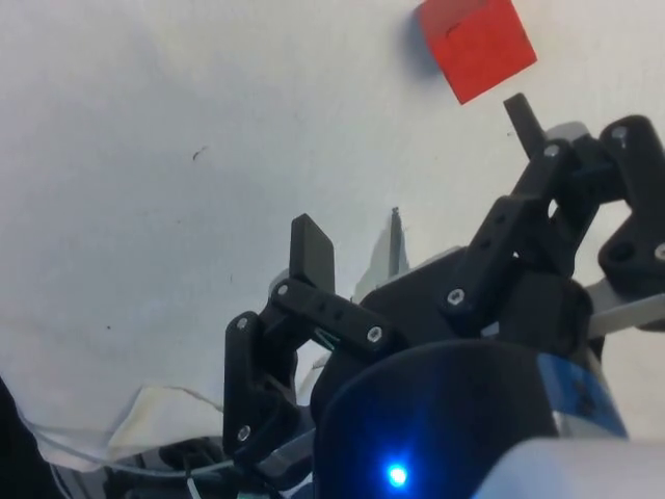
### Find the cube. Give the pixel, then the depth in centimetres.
(477, 47), 36.2 cm

